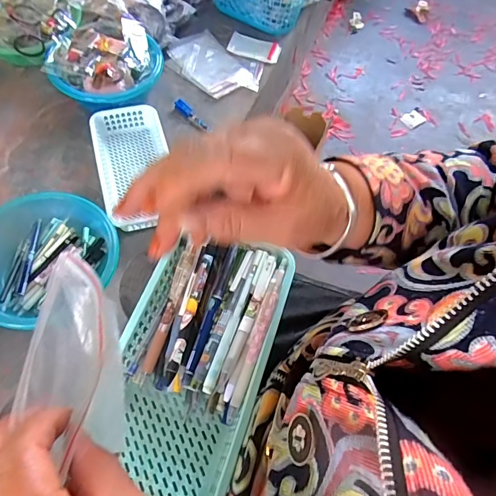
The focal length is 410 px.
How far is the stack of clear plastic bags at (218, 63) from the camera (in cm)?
96.6
